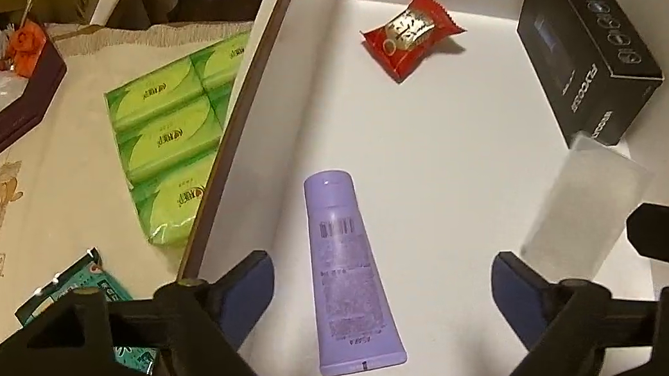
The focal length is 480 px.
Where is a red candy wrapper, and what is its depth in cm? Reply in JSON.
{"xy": [411, 34], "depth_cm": 34.5}
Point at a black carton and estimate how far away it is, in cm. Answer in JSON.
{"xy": [589, 56], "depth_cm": 28.4}
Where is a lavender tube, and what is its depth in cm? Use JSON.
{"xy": [347, 265], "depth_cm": 24.9}
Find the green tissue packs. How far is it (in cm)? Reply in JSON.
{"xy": [171, 135], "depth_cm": 53.3}
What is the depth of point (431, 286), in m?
0.265
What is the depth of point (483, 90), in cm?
35.2
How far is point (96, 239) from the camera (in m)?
0.540
